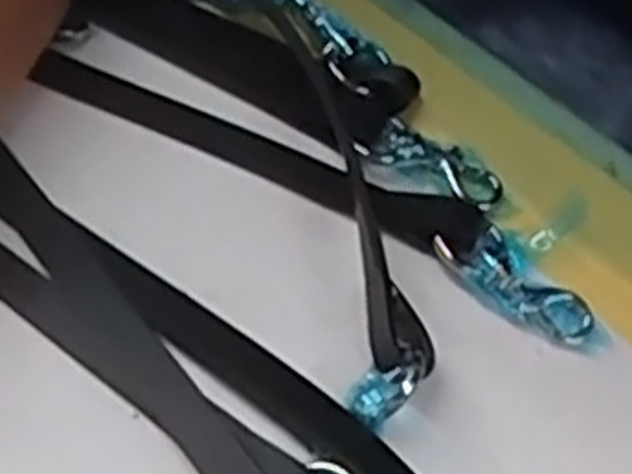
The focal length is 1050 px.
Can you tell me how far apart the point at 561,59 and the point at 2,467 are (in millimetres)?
215

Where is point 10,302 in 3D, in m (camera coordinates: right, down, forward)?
(-0.083, 0.017, 0.287)

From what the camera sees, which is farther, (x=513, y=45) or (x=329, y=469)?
(x=513, y=45)

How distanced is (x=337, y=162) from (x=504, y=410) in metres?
0.086

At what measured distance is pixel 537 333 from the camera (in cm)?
29.2

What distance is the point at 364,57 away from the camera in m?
0.322

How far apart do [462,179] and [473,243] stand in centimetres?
2.5

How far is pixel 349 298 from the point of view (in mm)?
301

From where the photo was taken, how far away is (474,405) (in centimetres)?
28.2

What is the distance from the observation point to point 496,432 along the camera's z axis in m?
0.278

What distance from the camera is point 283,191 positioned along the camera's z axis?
307mm

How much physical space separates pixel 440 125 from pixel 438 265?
48 millimetres

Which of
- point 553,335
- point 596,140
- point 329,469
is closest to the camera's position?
point 329,469

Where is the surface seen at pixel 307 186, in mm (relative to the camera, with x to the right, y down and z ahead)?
(-2, -15, 308)

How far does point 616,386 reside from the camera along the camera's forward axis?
11.22 inches

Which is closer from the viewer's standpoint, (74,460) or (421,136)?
(74,460)

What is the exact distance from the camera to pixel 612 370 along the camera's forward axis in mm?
287

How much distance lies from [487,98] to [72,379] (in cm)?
15.1

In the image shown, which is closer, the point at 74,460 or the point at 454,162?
the point at 74,460

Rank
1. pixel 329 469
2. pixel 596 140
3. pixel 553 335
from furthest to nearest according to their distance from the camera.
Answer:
pixel 596 140 > pixel 553 335 > pixel 329 469

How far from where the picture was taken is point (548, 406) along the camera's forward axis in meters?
0.283

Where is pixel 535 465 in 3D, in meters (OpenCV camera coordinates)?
(0.057, 0.060, 0.274)
